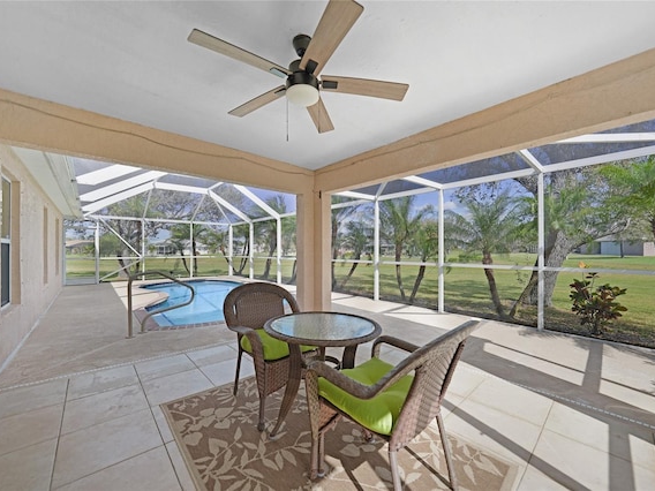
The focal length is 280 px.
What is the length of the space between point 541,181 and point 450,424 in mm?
4217

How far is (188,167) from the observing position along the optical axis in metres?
3.34

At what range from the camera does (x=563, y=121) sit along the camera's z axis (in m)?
2.38

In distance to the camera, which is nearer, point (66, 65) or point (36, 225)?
point (66, 65)

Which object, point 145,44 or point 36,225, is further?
point 36,225

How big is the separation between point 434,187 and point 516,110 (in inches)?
121

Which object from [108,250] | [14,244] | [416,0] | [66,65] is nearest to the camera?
[416,0]

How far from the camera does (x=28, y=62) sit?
1.93 metres

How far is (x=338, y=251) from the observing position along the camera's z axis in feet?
28.4

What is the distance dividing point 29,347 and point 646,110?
6.68m

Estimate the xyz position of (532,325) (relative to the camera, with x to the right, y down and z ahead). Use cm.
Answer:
(358, 141, 507)

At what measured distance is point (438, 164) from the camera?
3.17 meters

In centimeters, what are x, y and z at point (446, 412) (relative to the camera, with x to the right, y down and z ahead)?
(96, 134, 229)

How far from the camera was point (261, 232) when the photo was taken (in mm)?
10769

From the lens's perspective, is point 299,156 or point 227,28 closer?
point 227,28

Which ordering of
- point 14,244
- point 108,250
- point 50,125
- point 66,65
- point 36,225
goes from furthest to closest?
point 108,250 → point 36,225 → point 14,244 → point 50,125 → point 66,65

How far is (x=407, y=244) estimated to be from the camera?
6878 mm

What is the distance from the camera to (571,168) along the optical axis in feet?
15.0

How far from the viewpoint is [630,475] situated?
1.69 meters

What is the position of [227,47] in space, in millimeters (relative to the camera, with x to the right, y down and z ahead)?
(-542, -1066, 1479)

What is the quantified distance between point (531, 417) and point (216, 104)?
12.3ft

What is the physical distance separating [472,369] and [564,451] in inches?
48.1

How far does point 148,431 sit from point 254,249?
9.39 metres
